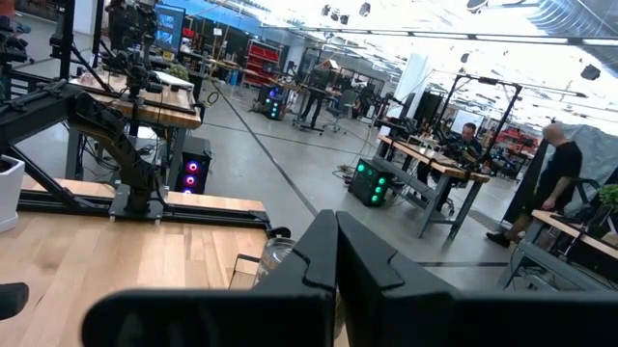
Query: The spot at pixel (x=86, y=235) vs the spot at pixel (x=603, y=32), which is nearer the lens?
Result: The spot at pixel (x=86, y=235)
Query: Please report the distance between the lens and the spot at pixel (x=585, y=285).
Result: About 2.47 metres
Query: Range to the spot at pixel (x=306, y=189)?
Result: About 3.71 metres
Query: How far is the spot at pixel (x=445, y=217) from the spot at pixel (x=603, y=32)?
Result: About 2.81 metres
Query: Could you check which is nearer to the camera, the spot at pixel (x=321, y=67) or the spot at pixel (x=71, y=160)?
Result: The spot at pixel (x=71, y=160)
